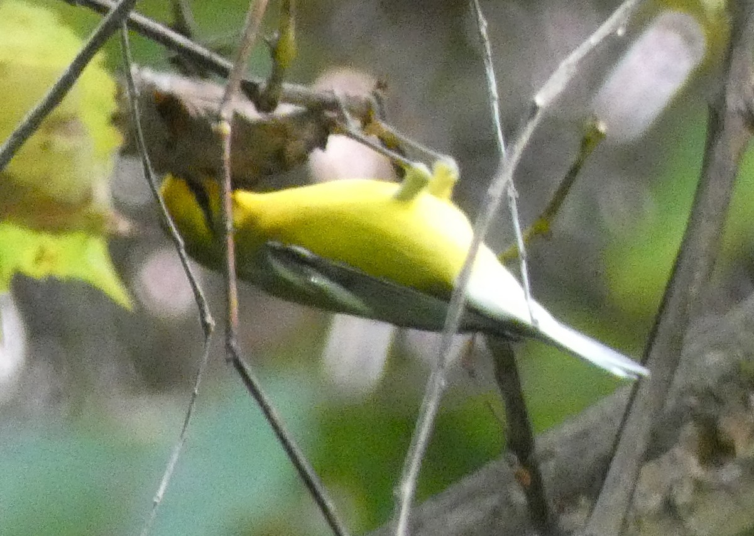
Q1. Find the distance between the thin twig located at (x=561, y=189) and the camera. In millimetres, please. Use a full sentence.
A1. Along the camera's viewing axis, the thin twig located at (x=561, y=189) is 294 mm out.

Q2. Measure how far the point at (x=482, y=405) and the thin twig located at (x=561, y=189) are from each other. In millimetres, please. Use a full sentence.
A2. Between the point at (x=482, y=405) and the thin twig located at (x=561, y=189), the distance is 81 mm.

Q3. Work out which of the bird and the point at (x=753, y=224) is closer to the camera. Use a full sentence.
A3. Of the bird and the point at (x=753, y=224), the shallower in depth is the bird.

Q4. the depth at the point at (x=482, y=405) in millimetres? Use a full sentence.
A4. From the viewpoint of this photo, the point at (x=482, y=405) is 348 mm away.

Q5. How far is it from the point at (x=597, y=170) over to the bird located at (x=372, y=256) in millimetres? Use a full sentence.
A5. Measured point to point, the point at (x=597, y=170) and the bird located at (x=372, y=256) are 123 mm apart.

